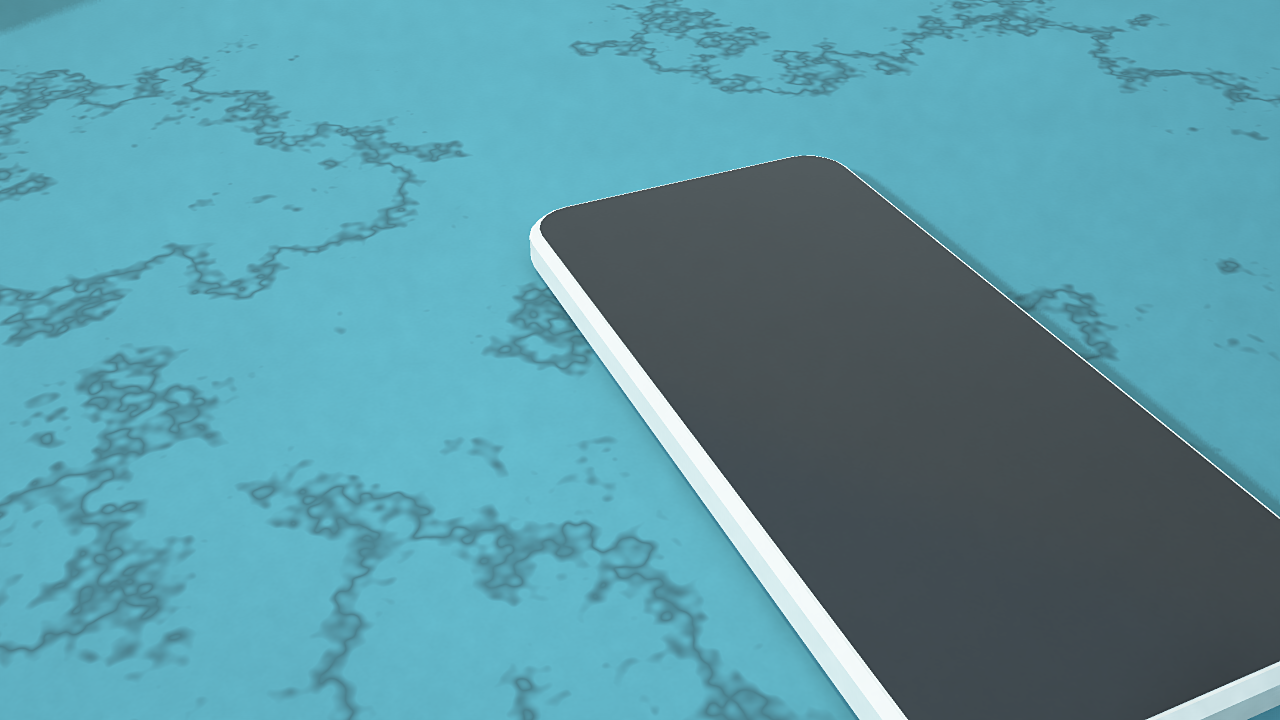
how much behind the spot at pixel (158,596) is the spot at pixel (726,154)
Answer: about 10.8 centimetres
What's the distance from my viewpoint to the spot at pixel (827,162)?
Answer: about 26.7 centimetres
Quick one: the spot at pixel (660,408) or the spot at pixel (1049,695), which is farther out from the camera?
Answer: the spot at pixel (660,408)
